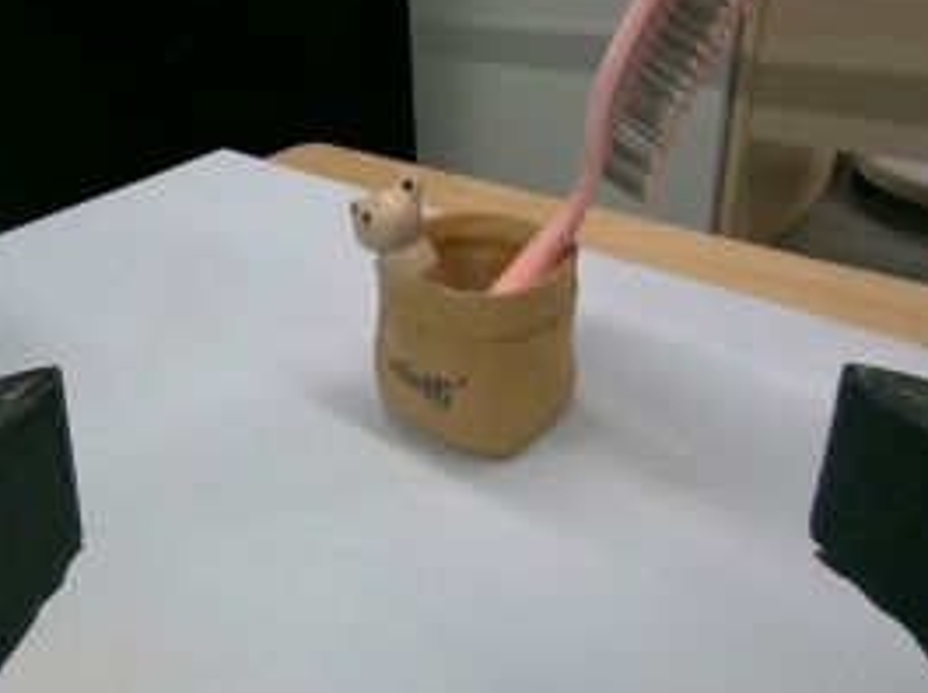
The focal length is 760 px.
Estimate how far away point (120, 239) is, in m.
0.541
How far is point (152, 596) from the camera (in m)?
0.267
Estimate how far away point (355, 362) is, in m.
0.377
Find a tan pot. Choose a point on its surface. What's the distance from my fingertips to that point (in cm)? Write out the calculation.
Where the fingertips would meet: pixel (433, 386), depth ≈ 11.2 cm
Tan pot: pixel (474, 355), depth ≈ 27.9 cm
Forward = object depth − fingertip depth = 27.9 − 11.2 = 16.7 cm
Right of the fingertips ≈ 2.8 cm
Down from the fingertips ≈ -0.2 cm
Total distance = √(forward² + right² + down²) = √(16.7² + 2.8² + (-0.2)²) = 16.9 cm
